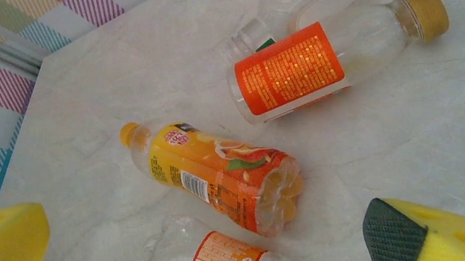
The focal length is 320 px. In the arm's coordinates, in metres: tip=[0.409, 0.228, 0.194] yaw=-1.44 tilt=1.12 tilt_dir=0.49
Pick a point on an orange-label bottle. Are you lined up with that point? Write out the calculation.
Orange-label bottle: at (299, 69)
Going straight down, the gripper lands at: (363, 257)
Error right in the image ≈ 0.000 m
Error up in the image ≈ 0.123 m
Image right, in the arm's axes = (cos(yaw), sin(yaw)) = (cos(-1.44), sin(-1.44)) = (0.130, -0.991)
Image up, in the arm's axes = (-sin(yaw), cos(yaw)) = (0.991, 0.130)
Move = error right × image right + error up × image up = 0.000 × (0.130, -0.991) + 0.123 × (0.991, 0.130) = (0.122, 0.016) m
New position = tip + move = (0.409, 0.228) + (0.122, 0.016) = (0.531, 0.244) m
Length of the move = √(0.122² + 0.016²) = 0.123 m
Lined up (within 0.02 m)? 0.123 ≥ 0.02, so no
